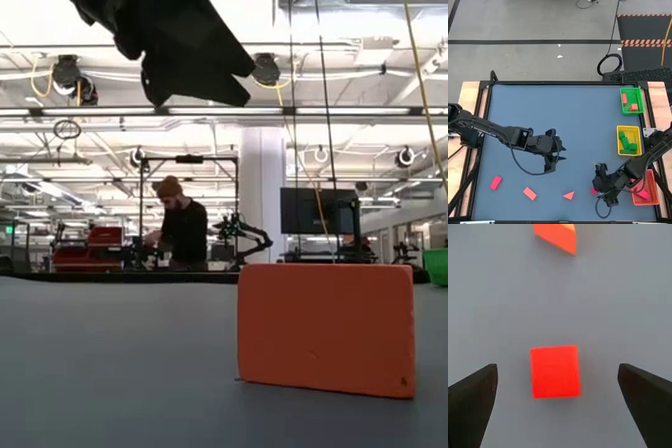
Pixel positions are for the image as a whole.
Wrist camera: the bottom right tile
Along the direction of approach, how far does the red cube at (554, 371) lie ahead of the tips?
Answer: 14 mm
